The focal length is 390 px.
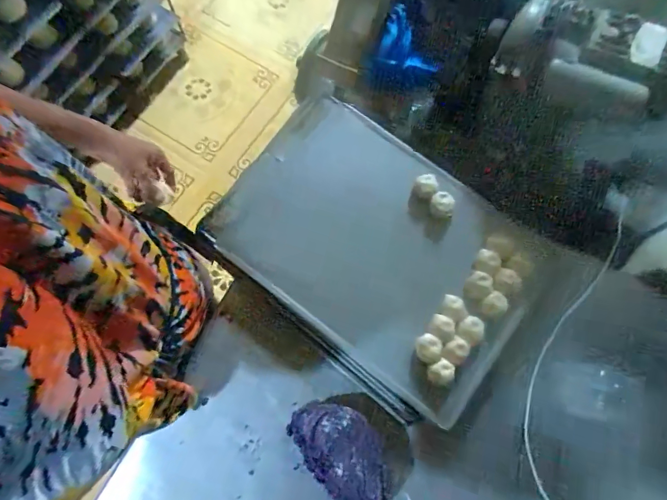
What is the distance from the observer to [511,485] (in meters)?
0.558

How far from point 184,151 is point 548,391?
1.413 meters

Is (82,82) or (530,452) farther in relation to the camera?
(82,82)

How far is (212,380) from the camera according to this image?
606mm

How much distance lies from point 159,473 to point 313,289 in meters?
0.341

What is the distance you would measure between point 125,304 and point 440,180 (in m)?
0.485

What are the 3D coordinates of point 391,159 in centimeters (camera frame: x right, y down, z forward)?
(9.5, -15.0, 64.6)

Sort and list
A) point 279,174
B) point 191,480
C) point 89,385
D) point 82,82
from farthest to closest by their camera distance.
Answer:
point 82,82, point 279,174, point 191,480, point 89,385

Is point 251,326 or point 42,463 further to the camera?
point 251,326

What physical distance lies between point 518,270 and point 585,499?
0.324 meters

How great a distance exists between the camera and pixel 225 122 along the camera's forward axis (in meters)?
1.588

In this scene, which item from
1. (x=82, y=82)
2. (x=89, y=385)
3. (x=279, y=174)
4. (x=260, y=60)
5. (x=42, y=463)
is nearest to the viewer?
(x=42, y=463)

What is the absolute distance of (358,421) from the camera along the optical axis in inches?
22.05

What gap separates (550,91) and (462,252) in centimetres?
27.9

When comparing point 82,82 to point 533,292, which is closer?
point 533,292

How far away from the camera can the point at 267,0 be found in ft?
5.664

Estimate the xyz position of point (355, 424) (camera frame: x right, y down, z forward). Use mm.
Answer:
(32, 247, 554)

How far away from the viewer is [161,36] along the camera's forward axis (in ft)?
4.871

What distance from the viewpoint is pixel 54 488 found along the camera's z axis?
241 millimetres

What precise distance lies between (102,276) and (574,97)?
664mm

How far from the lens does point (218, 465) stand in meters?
0.569

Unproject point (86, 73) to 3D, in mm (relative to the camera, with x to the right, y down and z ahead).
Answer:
(-859, -612, 1356)

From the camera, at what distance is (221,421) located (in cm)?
58.6
